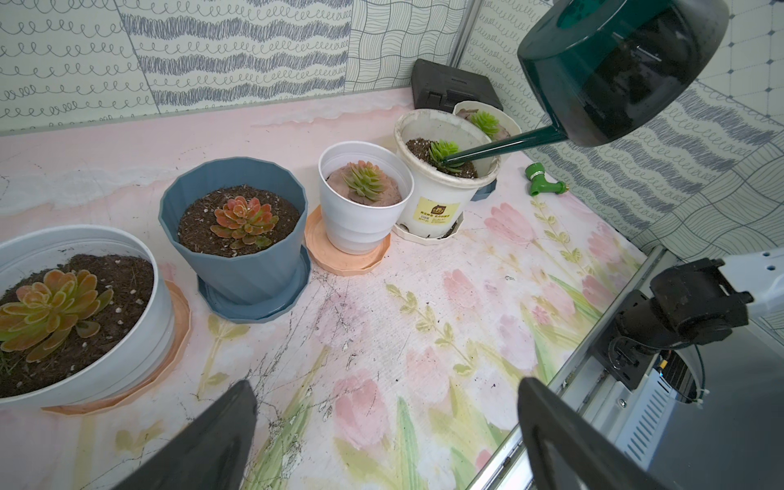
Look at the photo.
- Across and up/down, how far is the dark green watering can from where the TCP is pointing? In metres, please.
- 0.214m right, then 0.115m up
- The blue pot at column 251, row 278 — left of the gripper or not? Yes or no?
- yes
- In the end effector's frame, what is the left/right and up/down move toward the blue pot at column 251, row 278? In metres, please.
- 0.137m left, then 0.072m down
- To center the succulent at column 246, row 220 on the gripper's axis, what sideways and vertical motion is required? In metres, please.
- 0.151m left, then 0.029m down
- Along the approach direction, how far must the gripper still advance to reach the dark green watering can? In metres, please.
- around 0.244m
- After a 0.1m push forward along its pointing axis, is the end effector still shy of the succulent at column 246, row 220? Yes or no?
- yes
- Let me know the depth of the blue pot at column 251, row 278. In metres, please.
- around 0.280m
